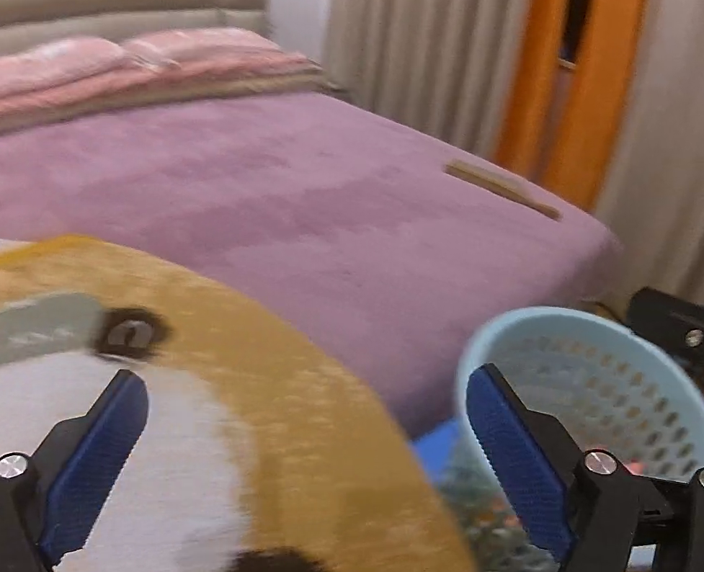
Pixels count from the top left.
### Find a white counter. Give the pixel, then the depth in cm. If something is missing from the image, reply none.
none

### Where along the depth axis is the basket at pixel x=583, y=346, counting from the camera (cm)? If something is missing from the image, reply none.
41.3

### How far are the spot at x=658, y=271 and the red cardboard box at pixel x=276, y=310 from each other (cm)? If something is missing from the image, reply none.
none

